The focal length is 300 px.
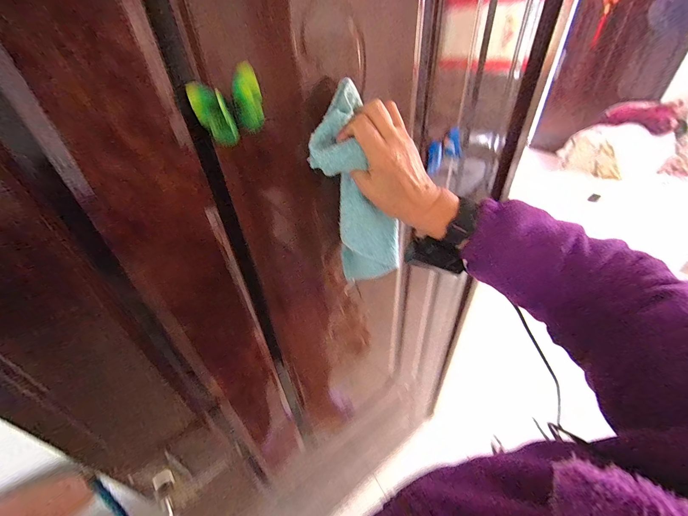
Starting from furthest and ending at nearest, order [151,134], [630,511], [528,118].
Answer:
[528,118], [151,134], [630,511]

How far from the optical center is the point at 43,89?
18.7cm

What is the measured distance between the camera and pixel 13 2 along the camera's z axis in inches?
6.48

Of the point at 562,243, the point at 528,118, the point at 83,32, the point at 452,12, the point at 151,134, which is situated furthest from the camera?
the point at 528,118

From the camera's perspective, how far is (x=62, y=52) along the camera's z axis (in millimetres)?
185

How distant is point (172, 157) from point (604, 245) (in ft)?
1.382

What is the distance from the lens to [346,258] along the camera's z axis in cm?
42.2

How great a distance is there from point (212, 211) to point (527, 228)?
31.8 cm

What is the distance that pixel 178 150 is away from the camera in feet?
0.810

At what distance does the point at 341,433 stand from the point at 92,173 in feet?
5.168

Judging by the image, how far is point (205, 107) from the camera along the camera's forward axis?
0.786 feet

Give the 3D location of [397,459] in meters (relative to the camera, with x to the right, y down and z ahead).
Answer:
(0.215, 0.811, 1.188)

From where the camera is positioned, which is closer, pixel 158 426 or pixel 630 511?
pixel 630 511

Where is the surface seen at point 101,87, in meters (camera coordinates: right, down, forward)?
(-0.167, -0.117, 0.203)

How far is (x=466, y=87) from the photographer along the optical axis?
0.435m

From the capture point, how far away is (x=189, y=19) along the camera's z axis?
26.7 centimetres

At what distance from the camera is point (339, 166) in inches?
12.23

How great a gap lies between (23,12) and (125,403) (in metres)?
0.367

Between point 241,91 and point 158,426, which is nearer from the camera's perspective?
point 241,91

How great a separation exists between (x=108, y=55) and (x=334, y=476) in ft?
5.440

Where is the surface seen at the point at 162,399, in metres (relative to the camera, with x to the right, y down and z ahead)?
(-0.233, 0.181, 0.378)

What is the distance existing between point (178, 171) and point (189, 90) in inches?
2.60

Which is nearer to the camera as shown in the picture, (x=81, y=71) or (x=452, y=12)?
(x=81, y=71)
